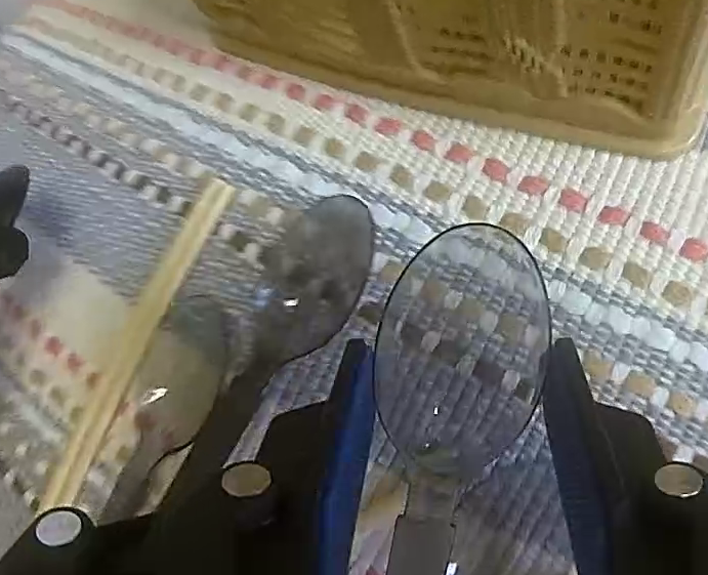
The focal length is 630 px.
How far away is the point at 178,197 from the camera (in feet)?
0.532

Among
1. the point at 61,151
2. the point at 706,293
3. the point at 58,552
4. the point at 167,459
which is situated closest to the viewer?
the point at 58,552

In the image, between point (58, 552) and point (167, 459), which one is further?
point (167, 459)

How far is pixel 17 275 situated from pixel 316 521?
137 millimetres

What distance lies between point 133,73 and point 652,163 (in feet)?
0.500

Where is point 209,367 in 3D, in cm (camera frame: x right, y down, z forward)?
(-3.4, 1.9, 14.6)

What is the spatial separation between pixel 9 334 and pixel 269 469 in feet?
0.393

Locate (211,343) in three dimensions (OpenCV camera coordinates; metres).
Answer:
(-0.034, 0.014, 0.148)

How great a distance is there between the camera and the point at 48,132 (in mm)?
184

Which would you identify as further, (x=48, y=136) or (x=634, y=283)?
(x=48, y=136)

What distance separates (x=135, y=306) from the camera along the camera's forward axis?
6.14 inches

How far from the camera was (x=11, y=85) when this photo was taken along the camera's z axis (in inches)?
7.80

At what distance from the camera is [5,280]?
17.2cm

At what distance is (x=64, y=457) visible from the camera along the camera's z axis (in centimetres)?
14.9

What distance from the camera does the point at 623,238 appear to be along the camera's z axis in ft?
0.415

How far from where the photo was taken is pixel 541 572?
11.4 cm

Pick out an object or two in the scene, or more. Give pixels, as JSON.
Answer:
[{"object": "clear spoon", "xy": [461, 342]}]
